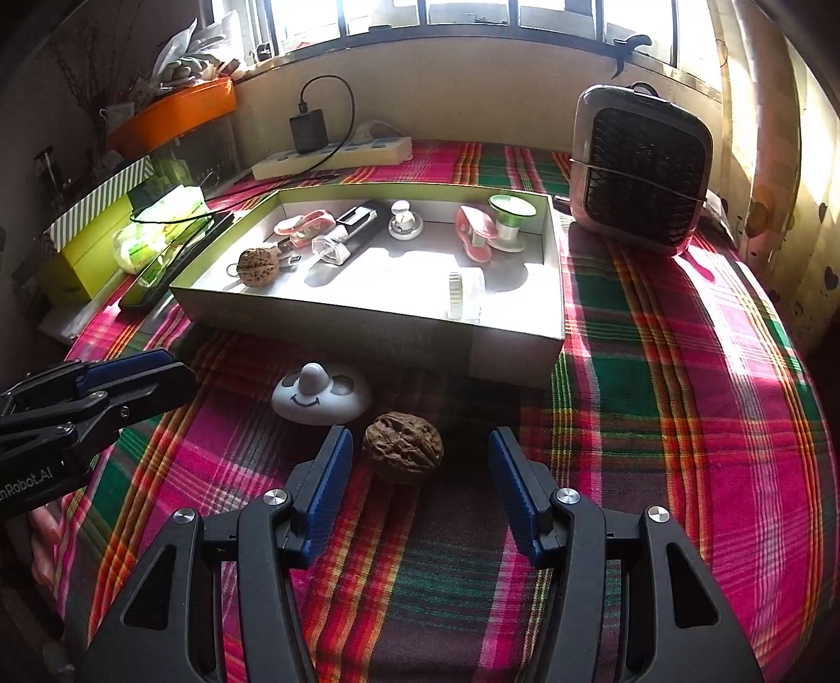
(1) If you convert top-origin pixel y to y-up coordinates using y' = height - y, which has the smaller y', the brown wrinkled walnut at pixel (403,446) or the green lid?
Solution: the brown wrinkled walnut
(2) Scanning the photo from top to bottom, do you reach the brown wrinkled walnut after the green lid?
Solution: yes
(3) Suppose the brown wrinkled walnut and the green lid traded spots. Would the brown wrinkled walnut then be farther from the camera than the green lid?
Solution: yes
